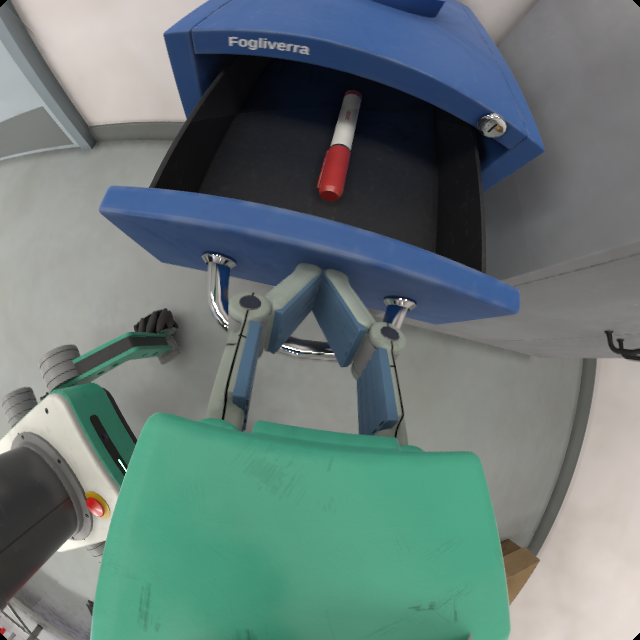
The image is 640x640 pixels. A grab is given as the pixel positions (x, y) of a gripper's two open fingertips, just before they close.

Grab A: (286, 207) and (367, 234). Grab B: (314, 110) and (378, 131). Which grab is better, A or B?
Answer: B

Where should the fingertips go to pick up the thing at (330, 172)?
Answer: [[320, 134], [362, 146]]

